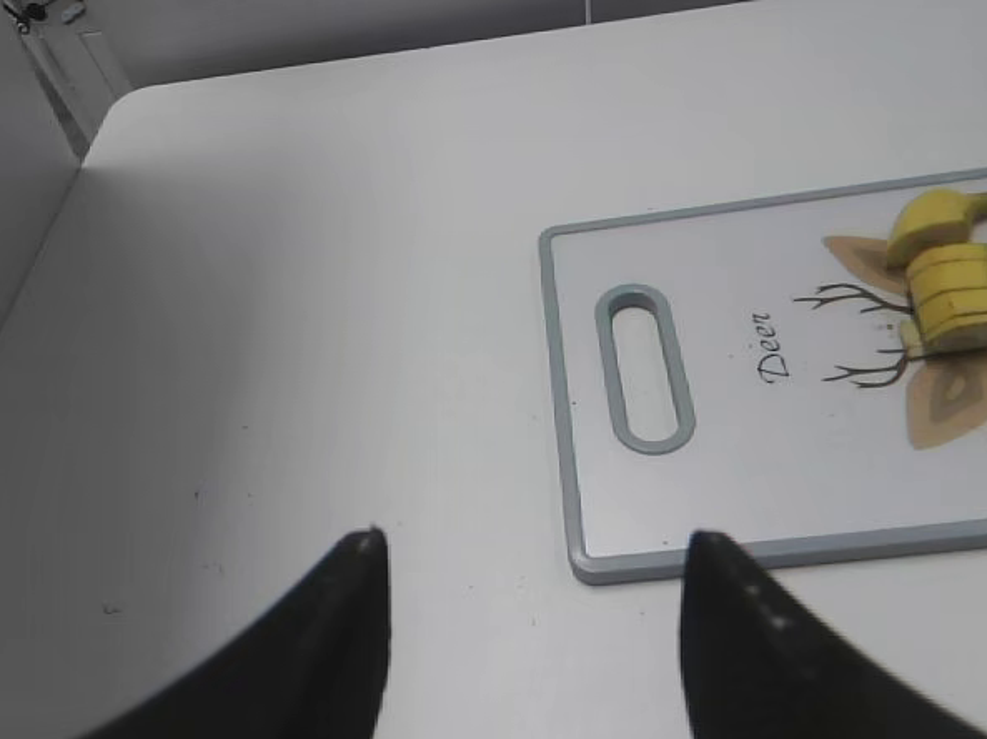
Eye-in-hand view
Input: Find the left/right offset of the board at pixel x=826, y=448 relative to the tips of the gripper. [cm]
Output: Close to 13.5 cm to the right.
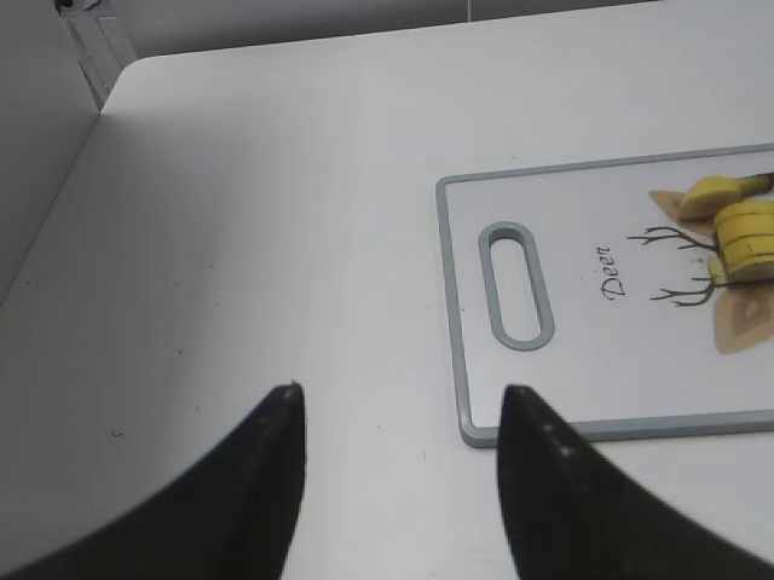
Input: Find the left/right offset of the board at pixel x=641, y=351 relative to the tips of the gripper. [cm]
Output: Close to 14.9 cm to the right.
